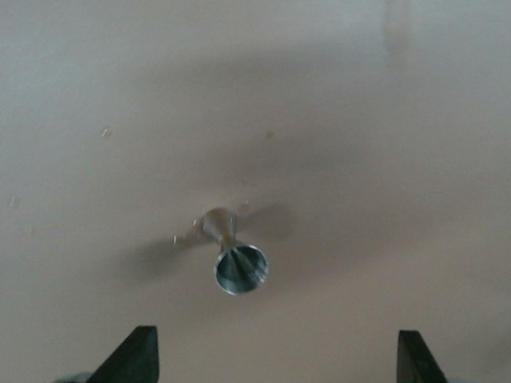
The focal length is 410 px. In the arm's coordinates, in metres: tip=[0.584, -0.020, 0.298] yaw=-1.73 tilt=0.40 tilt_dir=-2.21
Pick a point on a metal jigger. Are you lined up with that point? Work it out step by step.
Metal jigger: at (240, 269)
Going straight down, the gripper lands at: (193, 185)
Offset right in the picture ≈ 0.025 m
Offset up in the picture ≈ -0.058 m
Picture right, in the arm's axes = (cos(yaw), sin(yaw)) = (cos(-1.73), sin(-1.73)) = (-0.159, -0.987)
Picture up, in the arm's axes = (-sin(yaw), cos(yaw)) = (0.987, -0.159)
Move = offset right × picture right + offset up × picture up = 0.025 × (-0.159, -0.987) + (-0.058) × (0.987, -0.159) = (-0.061, -0.015) m
Goal = tip + move = (0.584, -0.020) + (-0.061, -0.015) = (0.523, -0.035) m
Distance to move = √((-0.061)² + (-0.015)²) = 0.063 m
Lined up (within 0.02 m)? 0.063 ≥ 0.02, so no
